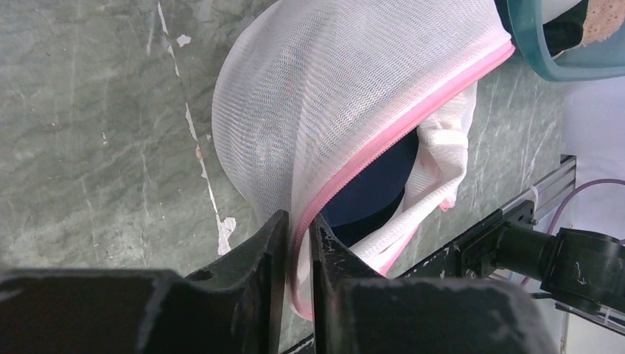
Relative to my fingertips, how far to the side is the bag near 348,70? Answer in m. right: 0.021
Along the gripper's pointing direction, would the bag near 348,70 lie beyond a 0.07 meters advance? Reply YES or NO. NO
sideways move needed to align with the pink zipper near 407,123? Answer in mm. right: 43
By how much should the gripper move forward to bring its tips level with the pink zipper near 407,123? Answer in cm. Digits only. 1.3
